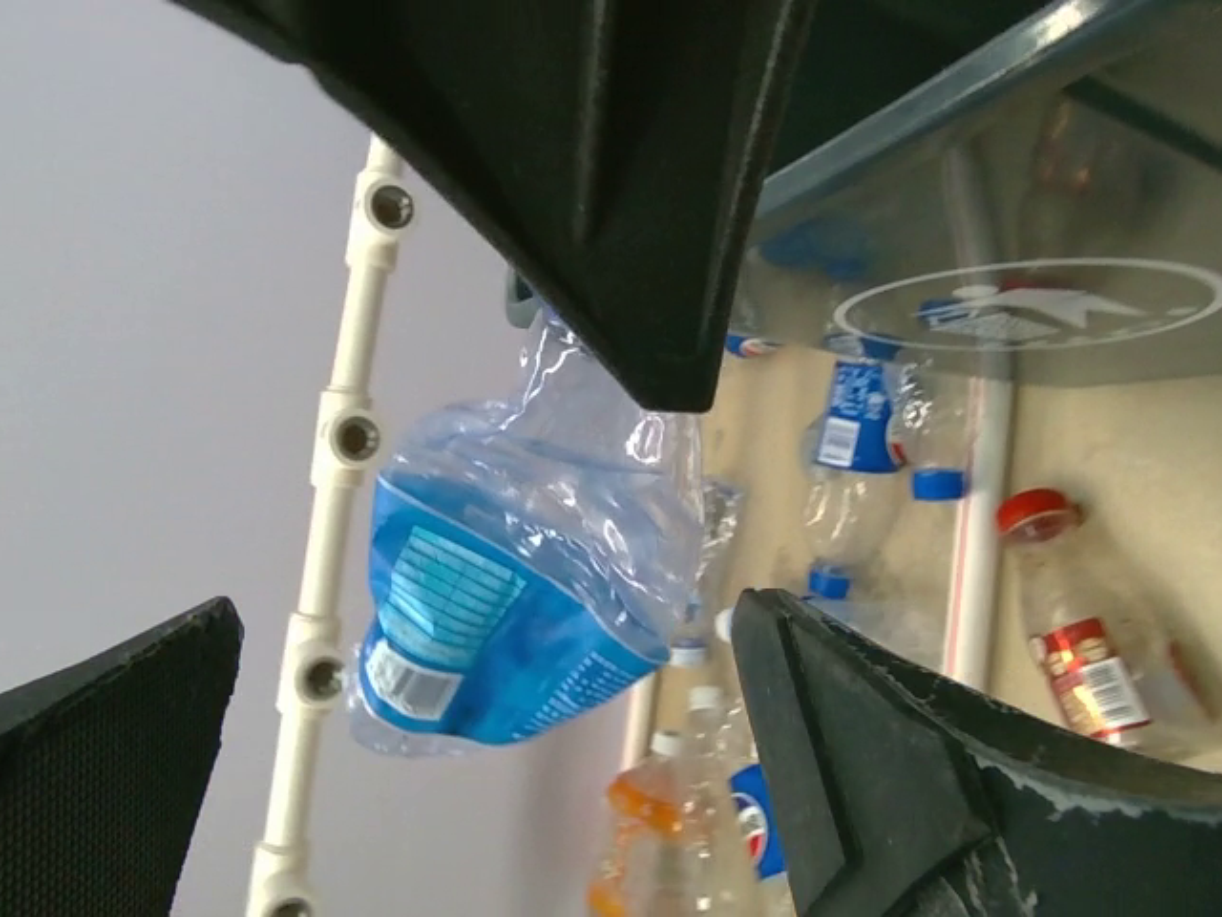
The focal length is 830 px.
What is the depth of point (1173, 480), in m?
0.43
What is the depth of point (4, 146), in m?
0.65
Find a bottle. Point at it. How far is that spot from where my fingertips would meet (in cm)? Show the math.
Where the fingertips would meet: pixel (502, 599), depth ≈ 14.8 cm
Bottle: pixel (1102, 648), depth ≈ 40.6 cm
Forward = object depth - fingertip depth = 40.6 - 14.8 = 25.8 cm
Right of the fingertips ≈ 28.6 cm
Down from the fingertips ≈ 6.8 cm
Total distance = √(forward² + right² + down²) = √(25.8² + 28.6² + 6.8²) = 39.1 cm
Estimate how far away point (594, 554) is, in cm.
20.0
